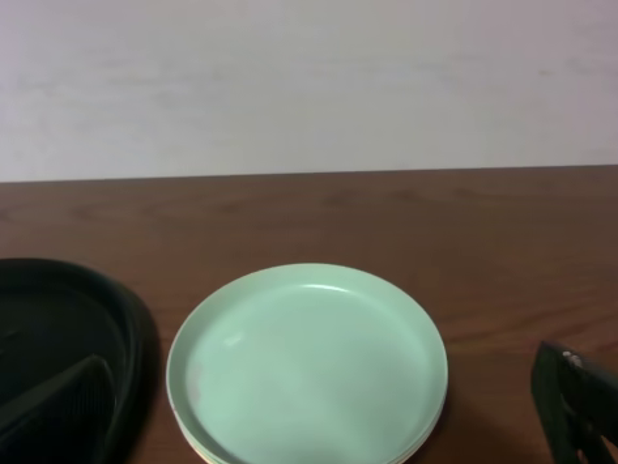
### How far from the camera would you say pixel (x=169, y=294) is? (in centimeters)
39.4 centimeters or so.

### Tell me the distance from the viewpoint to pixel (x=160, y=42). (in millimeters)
Roughly 540 millimeters.

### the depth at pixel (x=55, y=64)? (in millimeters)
Its depth is about 560 millimeters.

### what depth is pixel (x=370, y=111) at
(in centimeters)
I'd estimate 57.7 centimeters.

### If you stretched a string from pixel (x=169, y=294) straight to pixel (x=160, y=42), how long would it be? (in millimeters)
Estimated: 340 millimeters.

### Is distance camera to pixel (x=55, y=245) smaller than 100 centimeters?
yes

